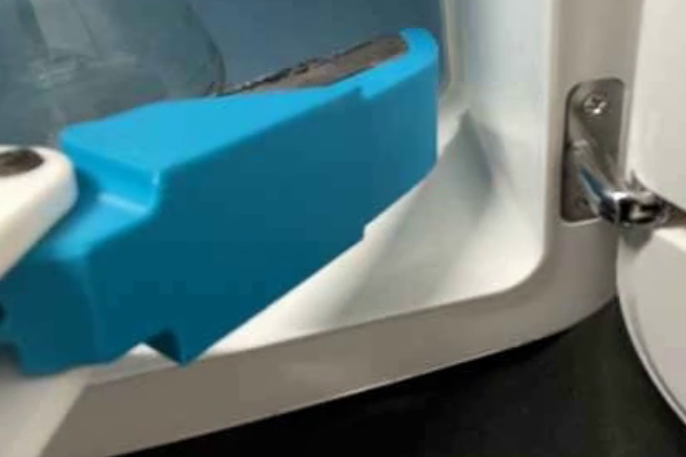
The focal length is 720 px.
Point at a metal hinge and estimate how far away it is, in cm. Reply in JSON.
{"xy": [597, 191], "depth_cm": 13.9}
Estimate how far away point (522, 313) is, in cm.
17.1
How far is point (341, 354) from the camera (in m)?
0.16
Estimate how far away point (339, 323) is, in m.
0.16
